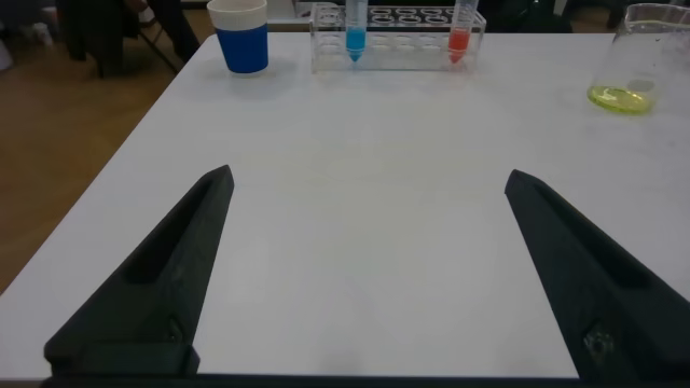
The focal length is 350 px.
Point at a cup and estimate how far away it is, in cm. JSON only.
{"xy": [238, 15], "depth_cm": 43.0}
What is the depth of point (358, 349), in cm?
22.0
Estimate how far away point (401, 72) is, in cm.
50.6
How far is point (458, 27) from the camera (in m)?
0.472
